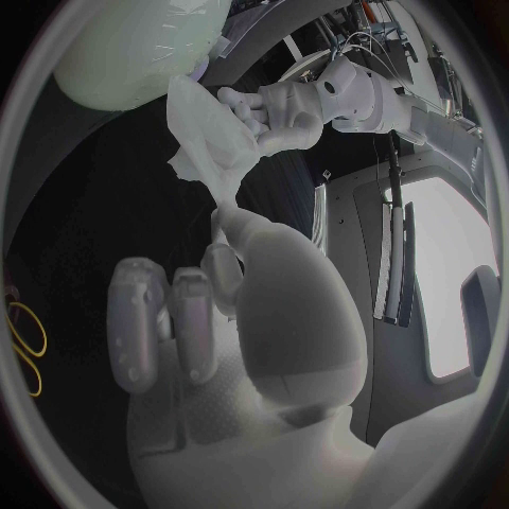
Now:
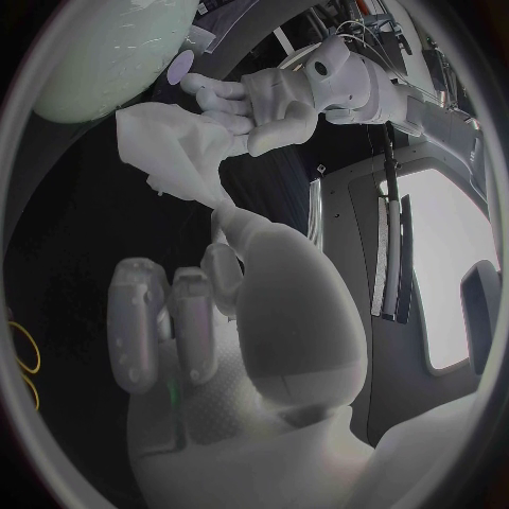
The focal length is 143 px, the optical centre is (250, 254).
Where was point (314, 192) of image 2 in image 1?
[319, 197]
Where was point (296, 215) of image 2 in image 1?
[301, 220]
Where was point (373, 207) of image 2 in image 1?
[377, 213]
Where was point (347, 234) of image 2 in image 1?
[351, 240]
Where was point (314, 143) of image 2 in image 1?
[319, 149]
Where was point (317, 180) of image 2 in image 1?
[322, 186]
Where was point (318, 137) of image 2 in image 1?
[323, 143]
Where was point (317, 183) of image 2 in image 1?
[322, 189]
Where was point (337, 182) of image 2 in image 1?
[342, 189]
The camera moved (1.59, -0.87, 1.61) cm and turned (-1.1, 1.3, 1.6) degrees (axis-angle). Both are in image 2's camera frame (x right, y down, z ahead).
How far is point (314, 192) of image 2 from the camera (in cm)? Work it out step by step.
Same point in image 1: (319, 197)
Lens distortion: too large to triangulate
Depth ≈ 285.7 cm
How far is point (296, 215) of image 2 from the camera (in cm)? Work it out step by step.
Same point in image 1: (301, 220)
Lens distortion: too large to triangulate
Depth ≈ 195.5 cm
